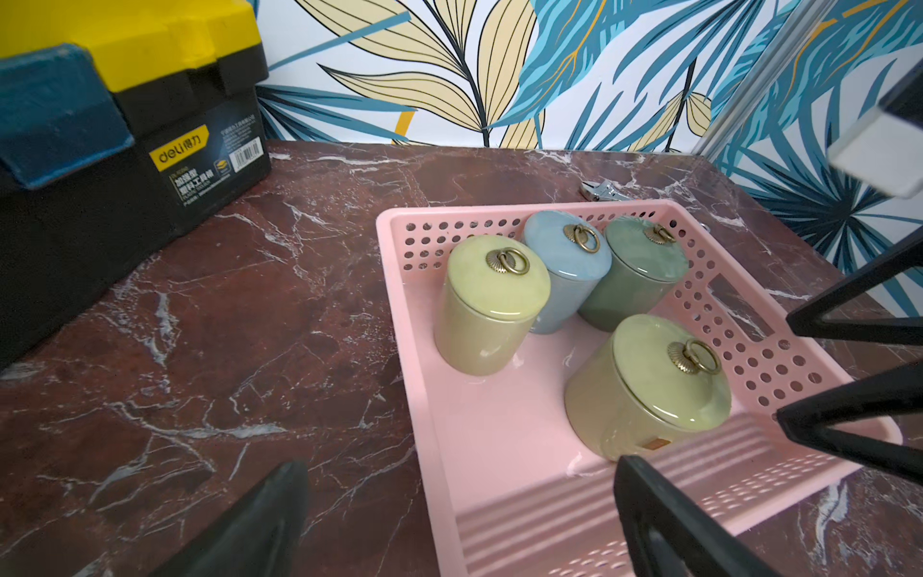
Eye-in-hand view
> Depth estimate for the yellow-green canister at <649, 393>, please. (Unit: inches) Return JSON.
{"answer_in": 7.9}
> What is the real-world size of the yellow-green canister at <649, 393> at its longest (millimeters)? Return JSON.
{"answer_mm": 113}
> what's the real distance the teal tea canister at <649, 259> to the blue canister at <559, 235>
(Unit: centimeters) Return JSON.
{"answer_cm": 8.5}
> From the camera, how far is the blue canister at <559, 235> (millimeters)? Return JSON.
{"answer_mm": 272}
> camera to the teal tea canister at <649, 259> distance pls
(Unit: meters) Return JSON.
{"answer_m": 0.283}
